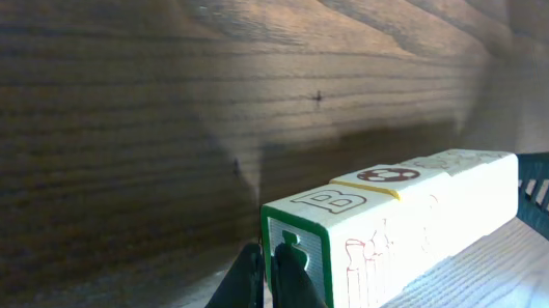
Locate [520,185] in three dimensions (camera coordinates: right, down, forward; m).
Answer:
(0.118, 0.015, 0.163)

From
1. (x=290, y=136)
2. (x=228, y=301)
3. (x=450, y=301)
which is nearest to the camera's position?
(x=228, y=301)

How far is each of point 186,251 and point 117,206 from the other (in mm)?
23

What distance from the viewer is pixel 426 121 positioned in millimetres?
160

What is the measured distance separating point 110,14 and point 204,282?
7.4 centimetres

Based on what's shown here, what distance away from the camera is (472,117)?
0.19 metres

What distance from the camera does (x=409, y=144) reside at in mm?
153

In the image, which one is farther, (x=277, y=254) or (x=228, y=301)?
(x=277, y=254)

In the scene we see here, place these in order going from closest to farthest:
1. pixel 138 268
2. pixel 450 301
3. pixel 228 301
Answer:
pixel 228 301 < pixel 138 268 < pixel 450 301

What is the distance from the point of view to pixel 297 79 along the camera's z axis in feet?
0.36

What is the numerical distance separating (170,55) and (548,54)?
298 mm

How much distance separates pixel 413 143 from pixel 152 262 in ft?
0.40

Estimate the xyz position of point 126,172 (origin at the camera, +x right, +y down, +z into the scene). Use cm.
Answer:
(-3.6, 0.4, 8.0)

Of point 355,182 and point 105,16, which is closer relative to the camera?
point 105,16

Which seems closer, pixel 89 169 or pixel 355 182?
pixel 89 169

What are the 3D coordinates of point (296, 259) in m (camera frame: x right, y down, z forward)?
(0.005, 0.025, 0.081)

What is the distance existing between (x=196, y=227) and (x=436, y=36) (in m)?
0.14

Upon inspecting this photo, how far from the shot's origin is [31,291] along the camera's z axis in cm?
7.1

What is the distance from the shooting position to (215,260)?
0.322 ft

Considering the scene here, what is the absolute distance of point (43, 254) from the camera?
7.2 centimetres

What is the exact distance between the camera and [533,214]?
159 mm

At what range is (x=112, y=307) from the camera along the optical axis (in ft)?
0.27
